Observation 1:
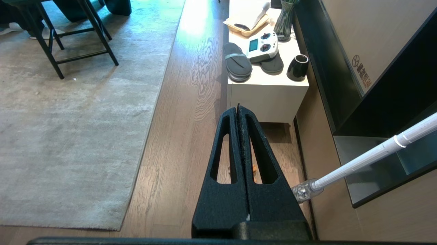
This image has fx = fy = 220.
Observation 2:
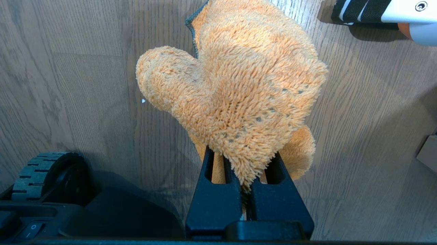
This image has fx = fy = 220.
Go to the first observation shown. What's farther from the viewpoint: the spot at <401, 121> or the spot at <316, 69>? spot at <316, 69>
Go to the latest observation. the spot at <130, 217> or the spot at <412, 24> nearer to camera spot at <412, 24>
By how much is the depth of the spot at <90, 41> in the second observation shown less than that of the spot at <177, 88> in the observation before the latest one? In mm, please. 1194
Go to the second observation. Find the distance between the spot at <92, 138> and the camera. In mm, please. 472
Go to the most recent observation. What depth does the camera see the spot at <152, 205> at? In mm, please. 486
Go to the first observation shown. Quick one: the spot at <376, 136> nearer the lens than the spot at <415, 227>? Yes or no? No.
